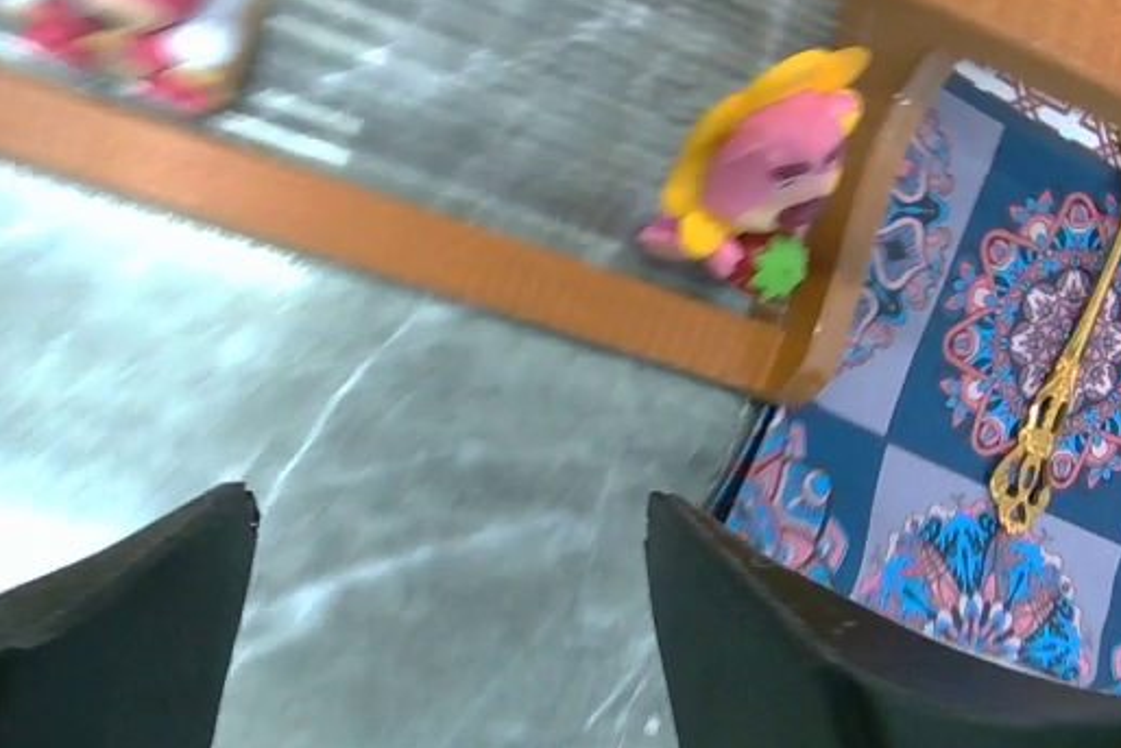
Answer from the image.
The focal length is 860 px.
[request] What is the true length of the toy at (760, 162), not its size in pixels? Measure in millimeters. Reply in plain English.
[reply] Lengthwise, the toy at (760, 162) comes in at around 59 mm.
